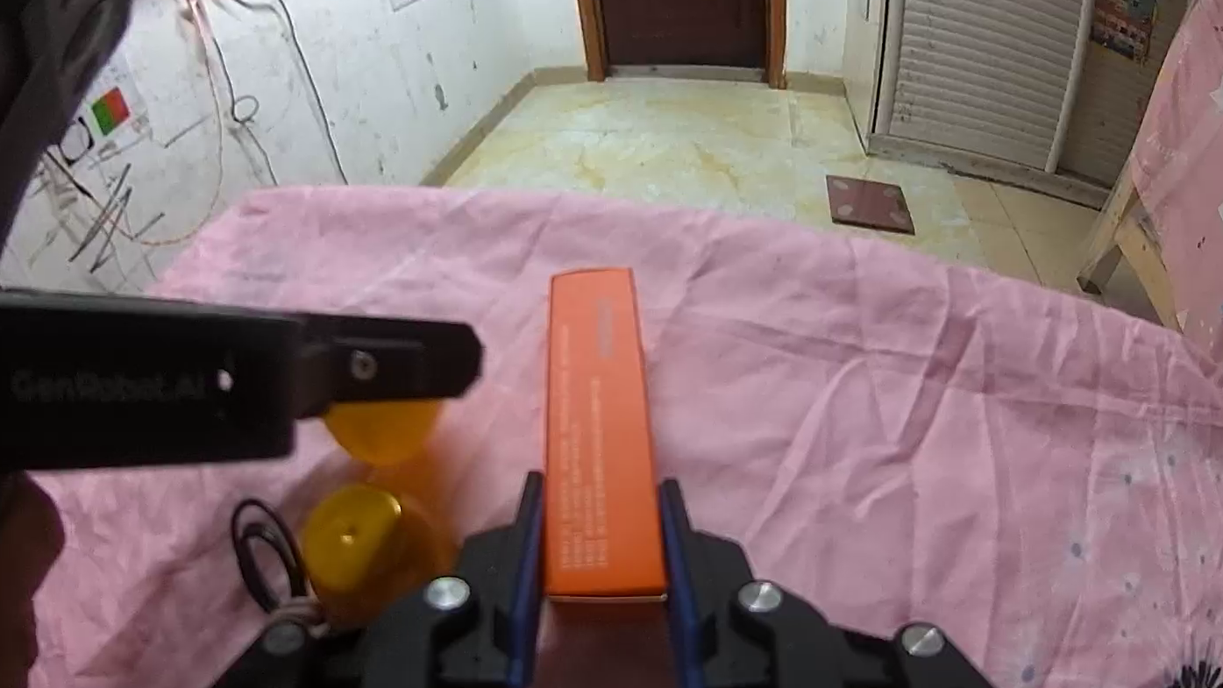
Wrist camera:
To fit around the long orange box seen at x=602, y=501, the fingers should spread 1 inch.
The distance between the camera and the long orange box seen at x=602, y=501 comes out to 4 inches.
